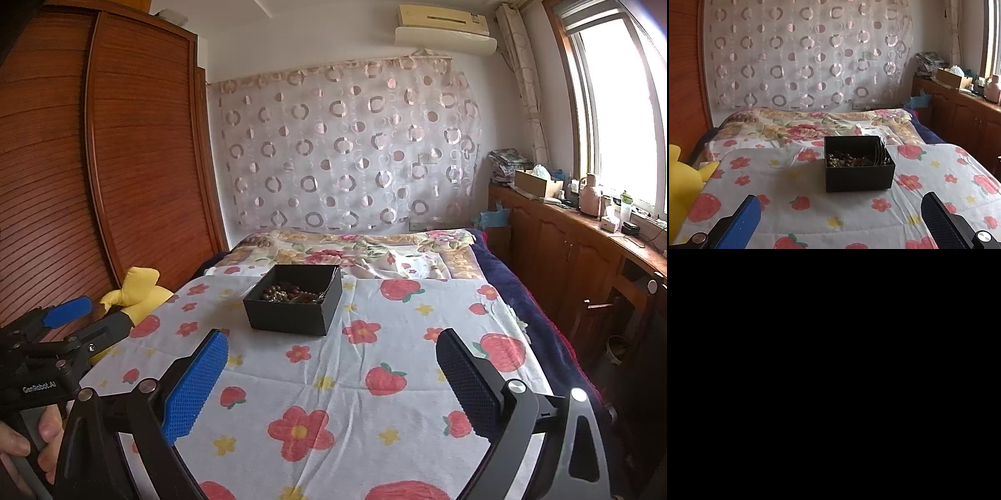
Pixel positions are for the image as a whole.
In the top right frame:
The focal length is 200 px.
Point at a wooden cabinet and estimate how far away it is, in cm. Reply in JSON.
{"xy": [987, 120], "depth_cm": 123.7}
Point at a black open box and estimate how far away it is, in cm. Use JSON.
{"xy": [859, 175], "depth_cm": 35.0}
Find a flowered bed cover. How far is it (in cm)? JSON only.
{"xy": [829, 230], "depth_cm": 28.5}
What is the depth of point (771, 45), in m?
1.82
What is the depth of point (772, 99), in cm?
208.5
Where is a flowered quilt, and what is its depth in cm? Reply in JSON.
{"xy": [816, 123], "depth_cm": 136.2}
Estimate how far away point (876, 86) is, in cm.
222.4
